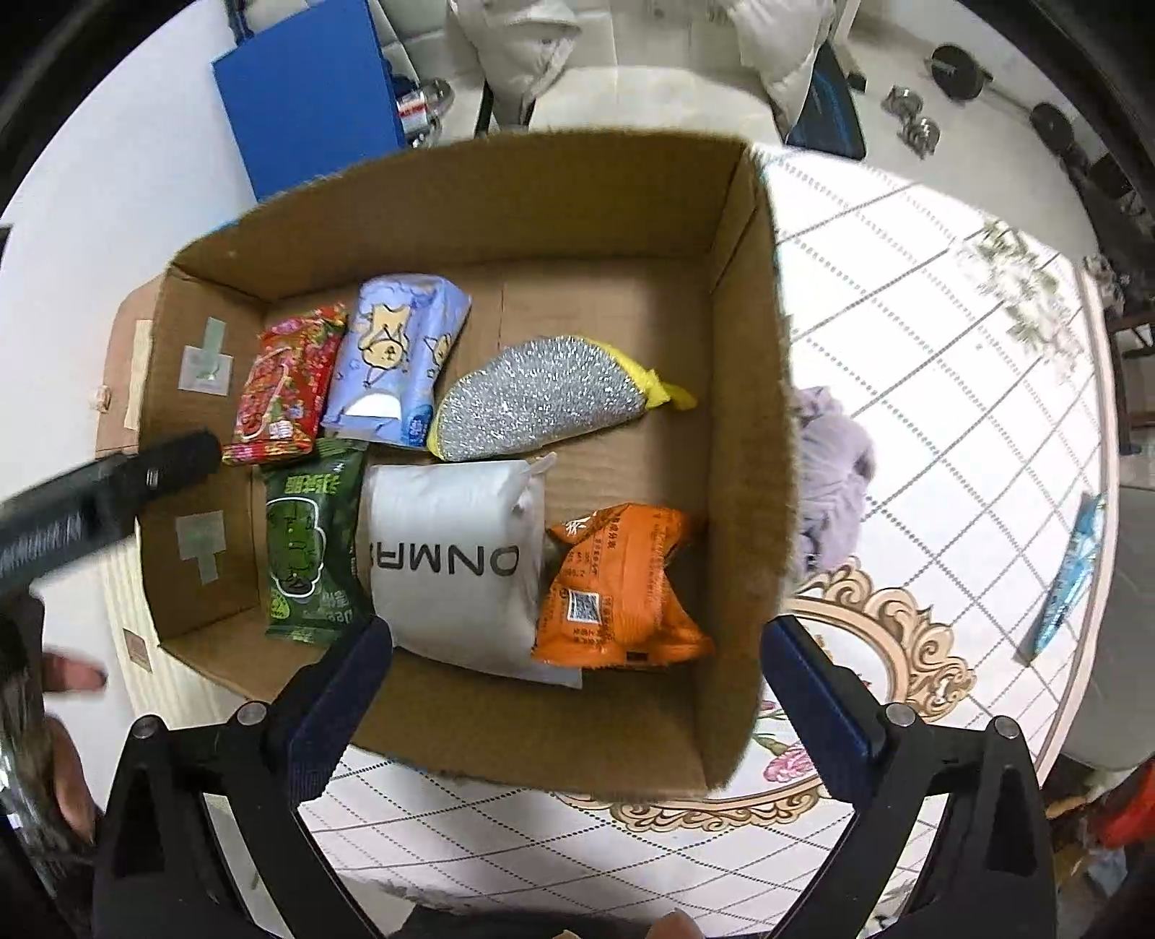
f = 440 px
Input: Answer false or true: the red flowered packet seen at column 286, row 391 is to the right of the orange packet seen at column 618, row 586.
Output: false
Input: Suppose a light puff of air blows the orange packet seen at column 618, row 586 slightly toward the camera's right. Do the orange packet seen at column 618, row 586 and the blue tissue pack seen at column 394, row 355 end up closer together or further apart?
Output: further apart
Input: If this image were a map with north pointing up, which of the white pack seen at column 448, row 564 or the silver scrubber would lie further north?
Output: the silver scrubber
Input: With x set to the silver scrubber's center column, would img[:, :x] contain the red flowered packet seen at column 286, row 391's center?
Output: yes
